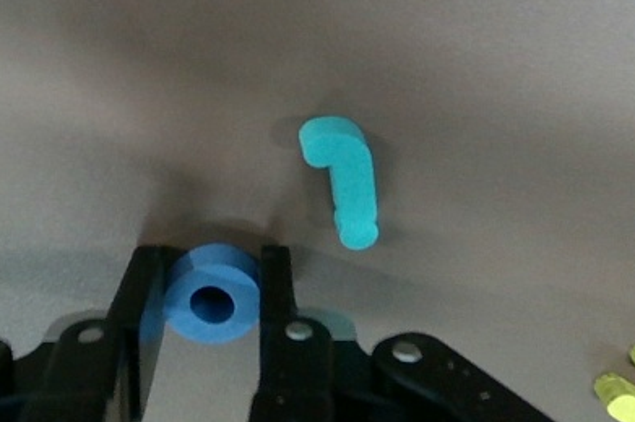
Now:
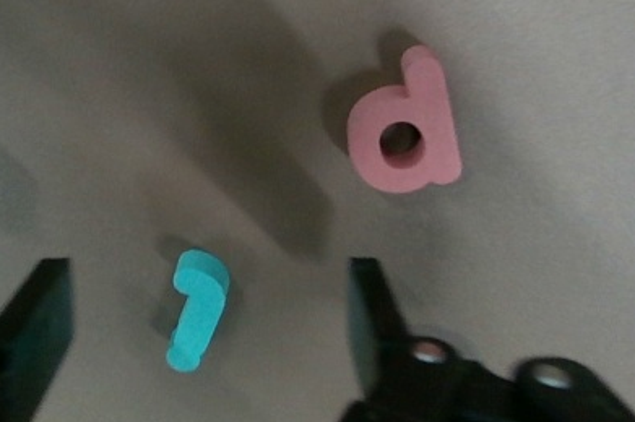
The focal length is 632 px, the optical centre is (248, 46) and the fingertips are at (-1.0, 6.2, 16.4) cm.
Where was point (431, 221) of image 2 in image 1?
out of view
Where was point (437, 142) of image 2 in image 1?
out of view
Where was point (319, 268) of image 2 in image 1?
[445, 67]
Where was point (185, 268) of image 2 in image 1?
[311, 140]
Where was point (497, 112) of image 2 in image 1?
out of view
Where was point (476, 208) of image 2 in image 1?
out of view
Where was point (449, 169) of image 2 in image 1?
out of view
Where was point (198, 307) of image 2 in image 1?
[346, 172]
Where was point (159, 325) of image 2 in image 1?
[317, 216]
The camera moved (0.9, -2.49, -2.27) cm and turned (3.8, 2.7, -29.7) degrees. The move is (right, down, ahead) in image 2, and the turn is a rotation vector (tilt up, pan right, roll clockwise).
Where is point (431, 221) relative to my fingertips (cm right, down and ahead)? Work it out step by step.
In image 1: out of view, so can't triangulate
Depth by eye ~ 15.8 cm
Right of the camera = (x - centre x) * depth / focal length = (431 - 248) * 15.8 / 632 = 4.6 cm
Down from the camera = (y - centre y) * depth / focal length = (221 - 46) * 15.8 / 632 = 4.4 cm
From the fingertips = (right, down, depth) - fingertips = (4.6, 4.4, 15.8) - (-1.0, 6.2, 16.4) = (5.6, -1.8, -0.6) cm
Would closing now pinch that exact spot? no
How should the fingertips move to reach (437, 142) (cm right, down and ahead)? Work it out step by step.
In image 1: out of view, so can't triangulate
Depth by eye ~ 14.4 cm
Right of the camera = (x - centre x) * depth / focal length = (437 - 248) * 14.4 / 632 = 4.3 cm
Down from the camera = (y - centre y) * depth / focal length = (142 - 46) * 14.4 / 632 = 2.2 cm
From the fingertips = (right, down, depth) - fingertips = (4.3, 2.2, 14.4) - (-1.0, 6.2, 16.4) = (5.3, -4.0, -2.0) cm
Would closing now pinch that exact spot? no
